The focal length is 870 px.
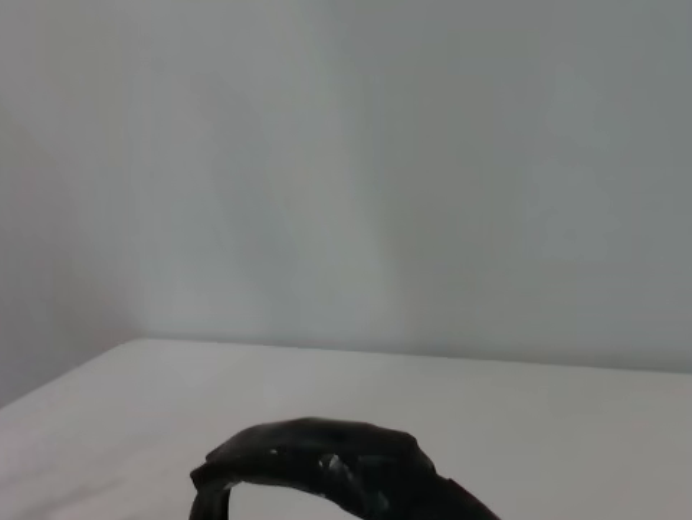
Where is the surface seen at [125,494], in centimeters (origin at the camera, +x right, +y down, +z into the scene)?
(-14.8, 15.8, 59.9)

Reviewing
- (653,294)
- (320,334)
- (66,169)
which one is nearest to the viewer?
(653,294)

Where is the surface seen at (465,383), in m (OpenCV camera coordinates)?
(0.079, 0.081, 0.574)

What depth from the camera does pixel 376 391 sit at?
0.613 metres

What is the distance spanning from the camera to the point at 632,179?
1.577 feet

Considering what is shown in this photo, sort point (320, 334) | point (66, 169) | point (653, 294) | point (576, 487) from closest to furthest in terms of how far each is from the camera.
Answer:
1. point (576, 487)
2. point (653, 294)
3. point (320, 334)
4. point (66, 169)

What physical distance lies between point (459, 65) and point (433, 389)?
212 millimetres

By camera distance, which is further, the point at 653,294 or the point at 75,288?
the point at 75,288

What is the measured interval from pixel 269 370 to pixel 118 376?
0.669ft

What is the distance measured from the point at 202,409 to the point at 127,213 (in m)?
0.248

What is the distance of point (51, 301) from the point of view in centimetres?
105.8

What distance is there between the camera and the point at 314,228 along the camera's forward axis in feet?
2.238

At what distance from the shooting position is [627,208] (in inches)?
19.33

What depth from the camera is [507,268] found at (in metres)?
0.570

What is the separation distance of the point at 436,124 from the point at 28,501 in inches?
15.72

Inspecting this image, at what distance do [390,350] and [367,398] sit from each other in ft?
0.273

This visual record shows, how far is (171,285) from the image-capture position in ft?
2.833

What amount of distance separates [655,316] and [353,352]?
0.261 m

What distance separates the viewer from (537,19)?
0.477m

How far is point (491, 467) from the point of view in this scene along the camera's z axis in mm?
469

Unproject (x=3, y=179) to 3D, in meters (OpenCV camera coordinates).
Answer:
(-0.384, -0.091, 0.992)

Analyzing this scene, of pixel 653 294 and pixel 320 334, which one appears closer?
pixel 653 294

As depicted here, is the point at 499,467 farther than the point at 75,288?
No
